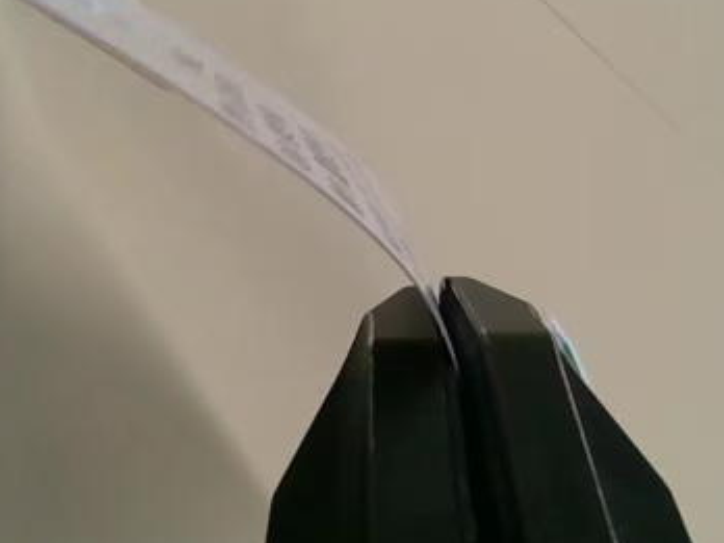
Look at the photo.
Operator: For this image, determine the depth of point x=425, y=348.
A. 16.7 cm
B. 7.8 cm
Robot: B.
Operator: Can you tell how far point x=629, y=454 is from the camera?
A. 6.7 cm
B. 3.5 cm
Robot: A.
Operator: Estimate the distance between the camera and point x=631, y=475.
A. 23.6 cm
B. 12.4 cm
C. 6.5 cm
D. 3.4 cm
Robot: C.
Operator: What's the distance from my viewpoint to point x=506, y=300?
A. 16.2 cm
B. 8.6 cm
Robot: B.
Operator: What's the z-distance of point x=340, y=425 from the camera?
A. 1.9 cm
B. 7.0 cm
C. 3.6 cm
Robot: B.
Operator: Please report the distance between the lens and point x=469, y=402.
A. 14.9 cm
B. 7.2 cm
C. 30.7 cm
Robot: B.
